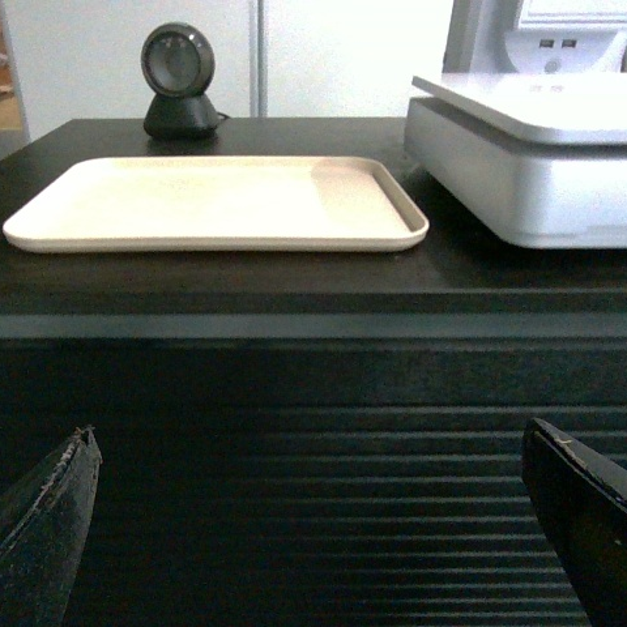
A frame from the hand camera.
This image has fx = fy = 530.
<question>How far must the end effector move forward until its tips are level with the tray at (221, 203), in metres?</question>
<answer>approximately 0.375 metres</answer>
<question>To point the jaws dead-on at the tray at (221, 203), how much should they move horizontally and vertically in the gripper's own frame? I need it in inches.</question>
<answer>left 1.5 inches, down 2.9 inches</answer>
